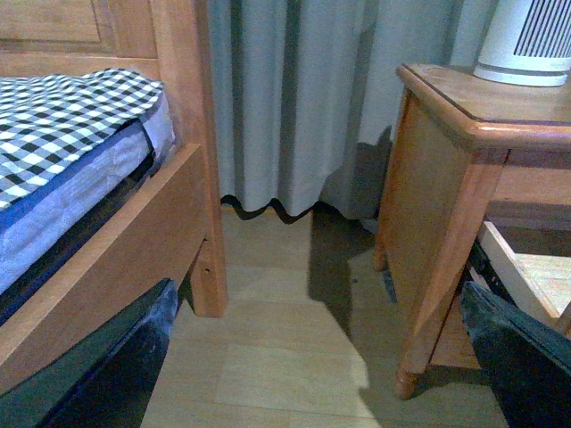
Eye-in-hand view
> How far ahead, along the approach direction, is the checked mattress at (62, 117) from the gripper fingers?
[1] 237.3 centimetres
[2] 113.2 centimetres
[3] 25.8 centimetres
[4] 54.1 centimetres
3
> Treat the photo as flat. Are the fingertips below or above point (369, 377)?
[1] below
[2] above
2
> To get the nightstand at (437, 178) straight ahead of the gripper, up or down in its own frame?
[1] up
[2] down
2
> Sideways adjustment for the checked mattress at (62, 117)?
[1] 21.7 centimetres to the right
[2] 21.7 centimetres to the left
2
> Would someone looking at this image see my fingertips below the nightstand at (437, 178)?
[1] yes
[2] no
1
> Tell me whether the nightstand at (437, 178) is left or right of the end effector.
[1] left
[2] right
2
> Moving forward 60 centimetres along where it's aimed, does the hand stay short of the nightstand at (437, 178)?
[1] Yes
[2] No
2
